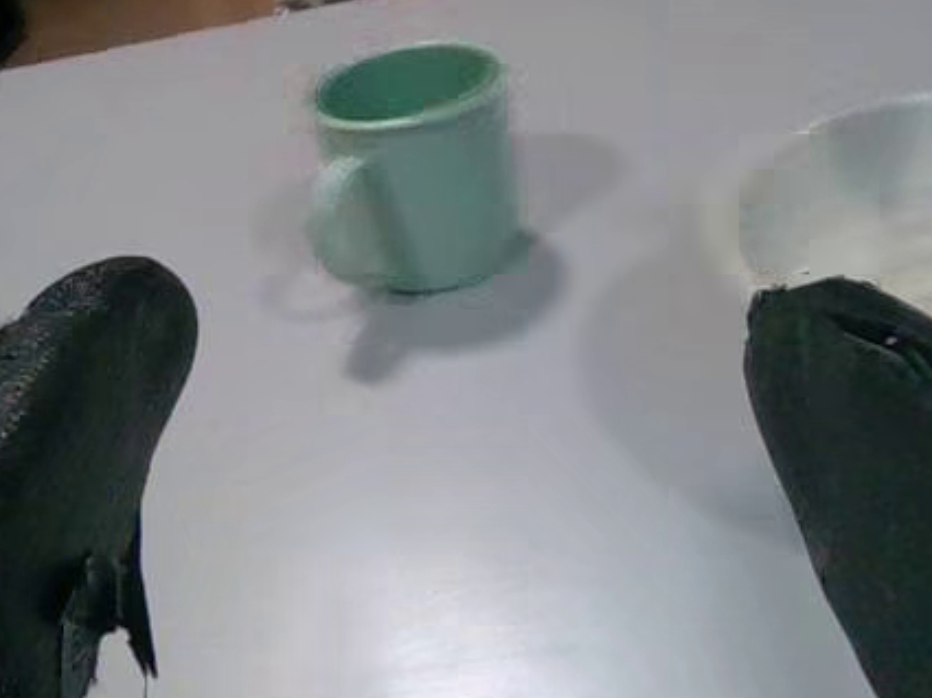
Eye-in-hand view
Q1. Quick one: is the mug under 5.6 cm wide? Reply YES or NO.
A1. NO

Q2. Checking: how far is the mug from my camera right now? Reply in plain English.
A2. 32.1 cm or so.

